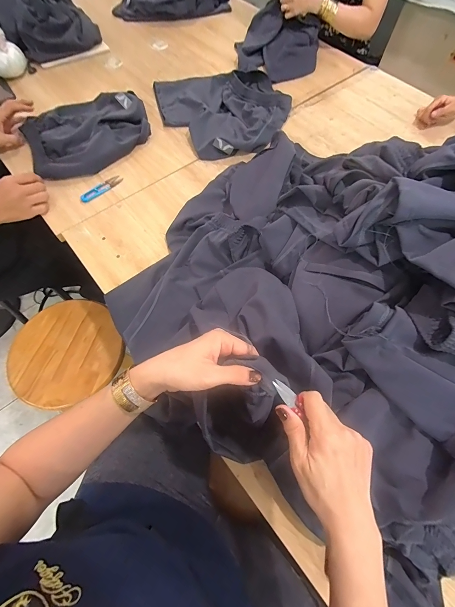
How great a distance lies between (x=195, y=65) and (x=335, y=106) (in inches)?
21.08

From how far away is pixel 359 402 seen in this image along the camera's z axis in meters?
0.348

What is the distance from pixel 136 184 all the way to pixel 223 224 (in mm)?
295

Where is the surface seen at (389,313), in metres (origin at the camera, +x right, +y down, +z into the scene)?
(0.207, 0.013, 0.351)

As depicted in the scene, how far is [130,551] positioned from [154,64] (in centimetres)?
129.0

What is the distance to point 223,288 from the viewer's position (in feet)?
1.551

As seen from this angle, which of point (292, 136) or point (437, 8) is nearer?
point (292, 136)

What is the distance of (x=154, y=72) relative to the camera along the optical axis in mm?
937

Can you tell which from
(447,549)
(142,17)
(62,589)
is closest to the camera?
(62,589)

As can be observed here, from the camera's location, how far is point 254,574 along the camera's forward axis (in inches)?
15.22

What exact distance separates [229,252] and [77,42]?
1.067 m

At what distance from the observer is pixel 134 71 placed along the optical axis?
36.90 inches

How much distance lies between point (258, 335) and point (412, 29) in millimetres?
2080

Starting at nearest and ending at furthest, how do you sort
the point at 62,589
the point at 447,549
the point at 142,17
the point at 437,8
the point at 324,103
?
the point at 62,589 → the point at 447,549 → the point at 324,103 → the point at 142,17 → the point at 437,8

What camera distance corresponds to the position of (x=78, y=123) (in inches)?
30.76

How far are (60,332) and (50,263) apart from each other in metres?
0.206

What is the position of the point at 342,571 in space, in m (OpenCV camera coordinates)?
(0.101, 0.234, 0.240)

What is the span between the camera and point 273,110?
83.3 centimetres

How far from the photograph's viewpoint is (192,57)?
1016mm

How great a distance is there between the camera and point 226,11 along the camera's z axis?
1131mm

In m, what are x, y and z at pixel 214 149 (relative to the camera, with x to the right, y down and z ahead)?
(-0.036, -0.427, 0.759)

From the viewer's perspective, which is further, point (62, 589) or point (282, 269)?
point (282, 269)

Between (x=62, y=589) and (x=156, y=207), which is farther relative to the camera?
(x=156, y=207)
